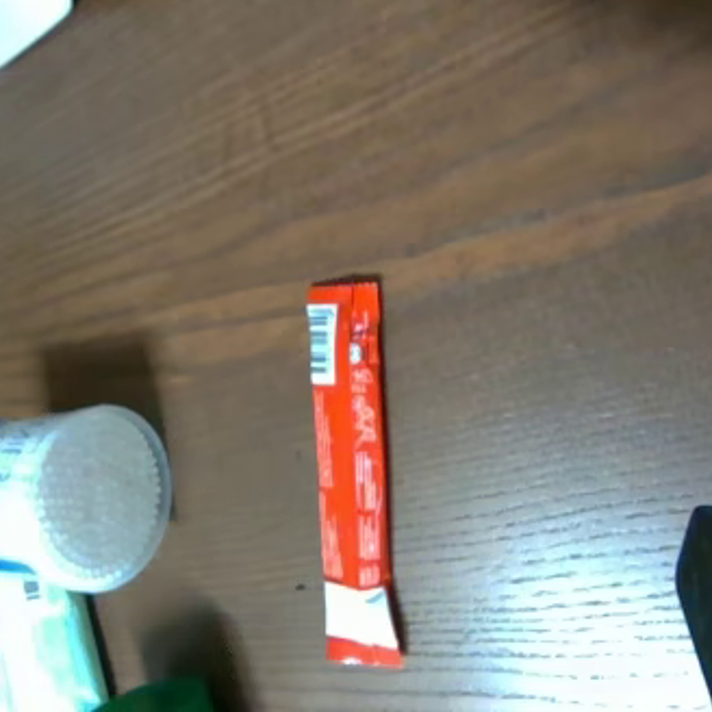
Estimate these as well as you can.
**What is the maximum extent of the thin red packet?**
Roughly 158 millimeters

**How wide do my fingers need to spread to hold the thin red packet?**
Roughly 27 millimeters

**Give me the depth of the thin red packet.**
Roughly 288 millimeters

